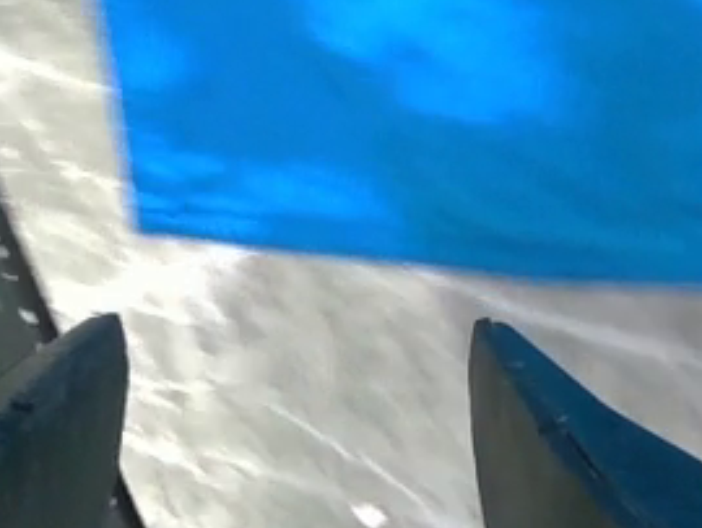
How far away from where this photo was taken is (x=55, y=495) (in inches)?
4.38

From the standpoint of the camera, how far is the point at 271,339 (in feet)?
0.84

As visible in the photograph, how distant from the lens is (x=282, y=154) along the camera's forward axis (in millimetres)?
225

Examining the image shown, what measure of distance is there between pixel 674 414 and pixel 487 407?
0.12 m

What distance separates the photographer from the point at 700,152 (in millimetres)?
200

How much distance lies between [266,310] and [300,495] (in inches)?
2.43

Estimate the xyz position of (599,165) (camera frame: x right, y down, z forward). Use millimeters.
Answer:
(50, -20, 206)

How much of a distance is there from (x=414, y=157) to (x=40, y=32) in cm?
8.9

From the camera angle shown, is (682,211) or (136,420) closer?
(682,211)

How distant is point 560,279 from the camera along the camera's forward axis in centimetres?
22.3

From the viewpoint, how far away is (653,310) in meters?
0.22

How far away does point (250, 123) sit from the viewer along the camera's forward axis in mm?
222

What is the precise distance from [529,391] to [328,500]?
0.590ft

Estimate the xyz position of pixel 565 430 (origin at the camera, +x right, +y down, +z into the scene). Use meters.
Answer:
(0.021, 0.016, 0.101)

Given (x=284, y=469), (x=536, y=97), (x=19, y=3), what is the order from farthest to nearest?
(x=284, y=469) → (x=19, y=3) → (x=536, y=97)

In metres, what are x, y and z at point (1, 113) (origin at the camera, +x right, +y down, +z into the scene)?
(-0.084, -0.036, 0.241)

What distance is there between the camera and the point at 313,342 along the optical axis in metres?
0.25

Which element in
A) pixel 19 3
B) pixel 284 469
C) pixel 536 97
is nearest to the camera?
pixel 536 97

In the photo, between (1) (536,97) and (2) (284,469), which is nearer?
(1) (536,97)

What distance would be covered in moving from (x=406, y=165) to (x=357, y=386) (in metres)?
0.07

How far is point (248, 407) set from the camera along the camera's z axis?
10.70 inches

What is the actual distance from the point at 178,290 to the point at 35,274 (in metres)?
0.04

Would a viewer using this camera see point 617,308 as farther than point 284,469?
No
